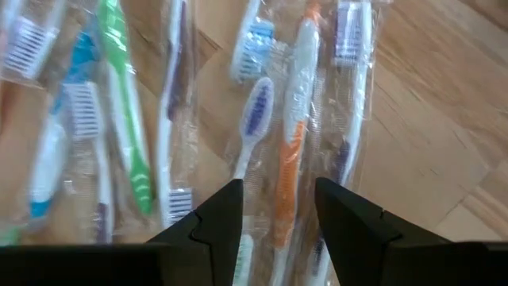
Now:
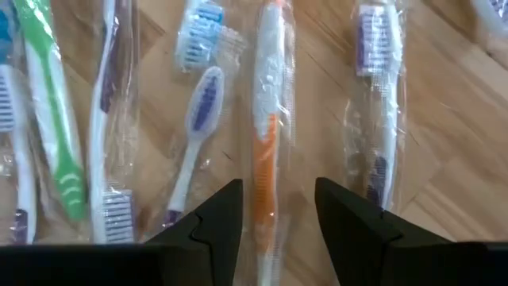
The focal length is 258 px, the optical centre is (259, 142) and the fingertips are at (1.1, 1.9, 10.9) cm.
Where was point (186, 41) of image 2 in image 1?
[240, 55]
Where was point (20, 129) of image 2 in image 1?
[101, 135]
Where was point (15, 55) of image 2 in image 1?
[98, 73]
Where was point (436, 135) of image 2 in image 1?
[484, 138]
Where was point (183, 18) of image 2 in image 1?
[238, 35]
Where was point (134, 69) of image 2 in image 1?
[194, 82]
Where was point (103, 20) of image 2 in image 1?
[168, 39]
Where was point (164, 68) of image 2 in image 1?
[220, 80]
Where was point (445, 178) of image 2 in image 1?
[497, 182]
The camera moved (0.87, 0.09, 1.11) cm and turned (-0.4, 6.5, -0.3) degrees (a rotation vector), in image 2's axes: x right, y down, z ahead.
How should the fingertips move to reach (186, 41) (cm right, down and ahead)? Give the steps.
In image 1: (240, 55)
Lens distortion: small
Corrected for the turn = (240, 55) rotated by (0.4, -6.5, 0.3) degrees = (211, 51)
Shift in x = 211 - 186 = 25 px
Pixels from centre = 211 - 259 = -48 px
Depth = (focal length · move right - pixels from centre · move ahead) / shift = (258 · 0.87 - (-48) · 1.11) / 25 = (224.46 - (-53.28)) / 25 = 277.74 / 25 = 11.1 cm
Right of the camera = (x - centre x) · depth / focal length = (186 - 259) · 11.1 / 258 = -3.1 cm
Down from the camera = (y - centre y) · depth / focal length = (41 - 142) · 11.1 / 258 = -4.3 cm
From the fingertips = (right, down, depth) - fingertips = (-3.1, -4.3, 11.1) - (1.1, 1.9, 10.9) = (-4.2, -6.2, 0.2) cm
Between the fingers? no
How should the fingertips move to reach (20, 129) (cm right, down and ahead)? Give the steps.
In image 1: (101, 135)
Lens distortion: small
Corrected for the turn = (101, 135) rotated by (0.4, -6.5, 0.3) degrees = (58, 132)
Shift in x = 58 - 20 = 38 px
Pixels from centre = 58 - 259 = -201 px
Depth = (focal length · move right - pixels from centre · move ahead) / shift = (258 · 0.87 - (-201) · 1.11) / 38 = (224.46 - (-223.11)) / 38 = 447.57 / 38 = 11.8 cm
Right of the camera ≈ -11.1 cm
Down from the camera ≈ -0.6 cm
From the fingertips = (right, down, depth) - fingertips = (-11.1, -0.6, 11.8) - (1.1, 1.9, 10.9) = (-12.2, -2.5, 0.9) cm
Between the fingers? no
